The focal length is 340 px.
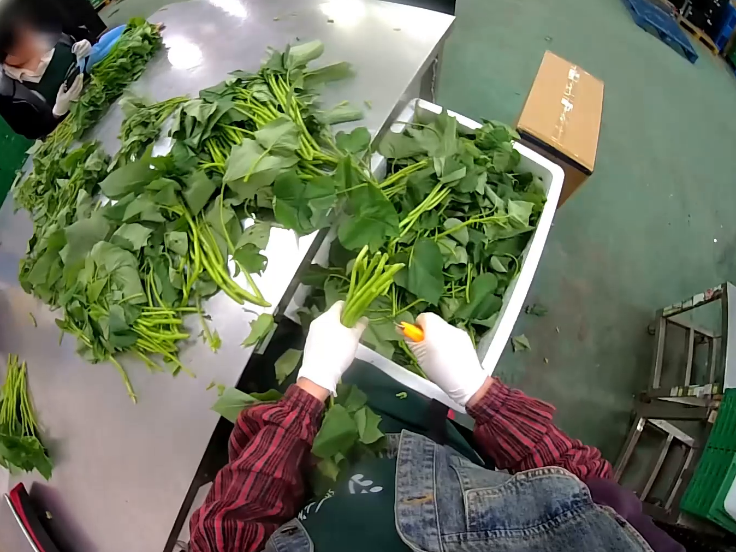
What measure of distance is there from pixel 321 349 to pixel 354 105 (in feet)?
1.516

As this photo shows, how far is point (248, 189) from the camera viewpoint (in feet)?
1.591

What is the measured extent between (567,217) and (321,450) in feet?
4.431

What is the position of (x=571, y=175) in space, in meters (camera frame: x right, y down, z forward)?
(0.652, -0.320, 0.892)

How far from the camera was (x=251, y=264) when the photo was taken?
19.51 inches

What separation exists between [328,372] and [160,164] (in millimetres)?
426

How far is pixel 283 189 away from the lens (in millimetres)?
478

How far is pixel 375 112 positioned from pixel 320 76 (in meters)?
0.156

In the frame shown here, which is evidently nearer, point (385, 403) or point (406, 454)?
point (406, 454)

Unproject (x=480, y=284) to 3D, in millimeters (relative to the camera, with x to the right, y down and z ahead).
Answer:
(223, 17, 642)

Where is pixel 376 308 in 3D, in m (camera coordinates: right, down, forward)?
(0.018, 0.062, 0.654)

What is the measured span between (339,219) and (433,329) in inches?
11.54

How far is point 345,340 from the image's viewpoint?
1.360 feet

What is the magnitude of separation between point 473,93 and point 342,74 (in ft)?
3.678

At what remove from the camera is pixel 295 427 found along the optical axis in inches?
12.59

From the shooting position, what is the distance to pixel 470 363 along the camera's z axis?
398 mm

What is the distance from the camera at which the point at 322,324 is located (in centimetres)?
42.2

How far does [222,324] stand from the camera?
0.477m

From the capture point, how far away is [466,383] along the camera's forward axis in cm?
37.4
